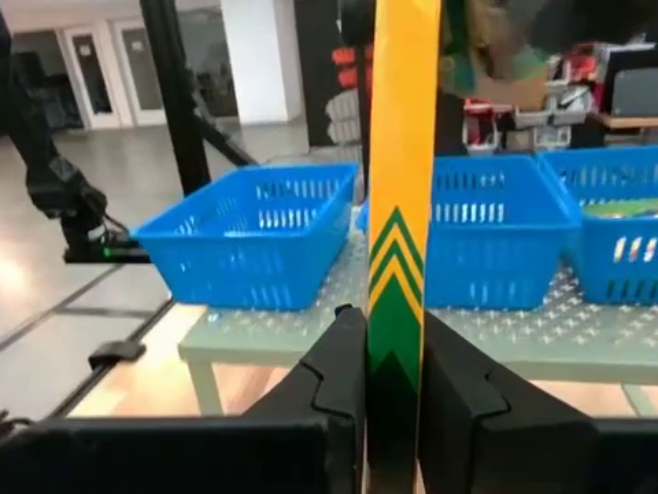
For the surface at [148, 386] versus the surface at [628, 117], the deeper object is the surface at [628, 117].
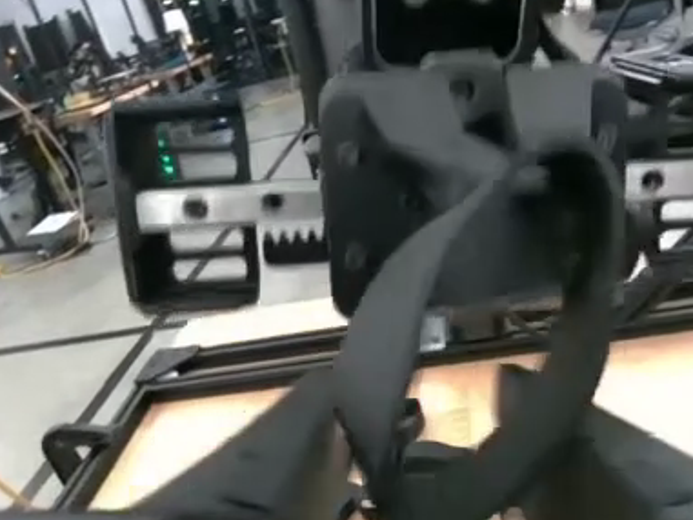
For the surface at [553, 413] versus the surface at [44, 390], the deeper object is the surface at [44, 390].
